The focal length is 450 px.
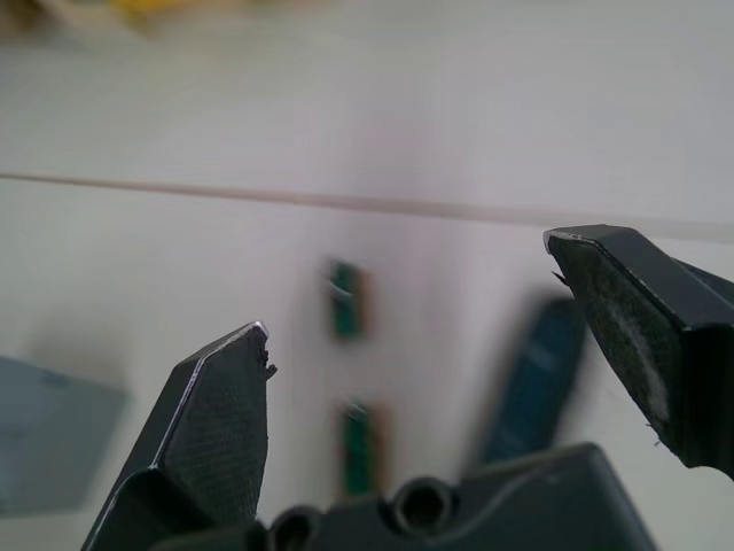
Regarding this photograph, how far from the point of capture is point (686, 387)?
62 millimetres

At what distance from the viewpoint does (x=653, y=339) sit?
0.219ft

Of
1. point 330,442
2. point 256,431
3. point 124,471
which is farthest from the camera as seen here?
point 330,442

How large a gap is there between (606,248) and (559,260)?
20mm

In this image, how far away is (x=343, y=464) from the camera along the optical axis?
0.211 metres

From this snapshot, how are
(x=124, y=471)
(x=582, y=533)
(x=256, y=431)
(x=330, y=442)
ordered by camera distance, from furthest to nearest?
(x=330, y=442), (x=256, y=431), (x=124, y=471), (x=582, y=533)

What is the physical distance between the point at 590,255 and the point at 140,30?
0.386m

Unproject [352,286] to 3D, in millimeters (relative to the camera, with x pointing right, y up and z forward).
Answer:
(-7, -8, 250)

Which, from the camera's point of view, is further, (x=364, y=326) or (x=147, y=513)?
(x=364, y=326)

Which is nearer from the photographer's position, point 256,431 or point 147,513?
point 147,513

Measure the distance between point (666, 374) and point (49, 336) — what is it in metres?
0.272

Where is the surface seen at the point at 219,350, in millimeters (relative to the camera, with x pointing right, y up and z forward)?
(-28, -15, 87)

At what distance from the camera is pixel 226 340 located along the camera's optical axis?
0.311 feet

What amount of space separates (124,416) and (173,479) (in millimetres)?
188

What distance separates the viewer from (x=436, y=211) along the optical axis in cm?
27.4

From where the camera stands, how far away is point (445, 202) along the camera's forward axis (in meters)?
0.277

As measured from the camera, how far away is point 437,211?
0.901 ft

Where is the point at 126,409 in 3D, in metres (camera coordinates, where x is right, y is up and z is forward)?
(-0.119, -0.069, 0.223)

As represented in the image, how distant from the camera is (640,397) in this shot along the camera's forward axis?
73mm

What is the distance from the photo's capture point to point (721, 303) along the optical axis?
0.061 meters

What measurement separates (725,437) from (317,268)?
0.211 meters

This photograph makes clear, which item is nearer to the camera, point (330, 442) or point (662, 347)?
point (662, 347)

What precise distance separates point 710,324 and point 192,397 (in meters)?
0.077
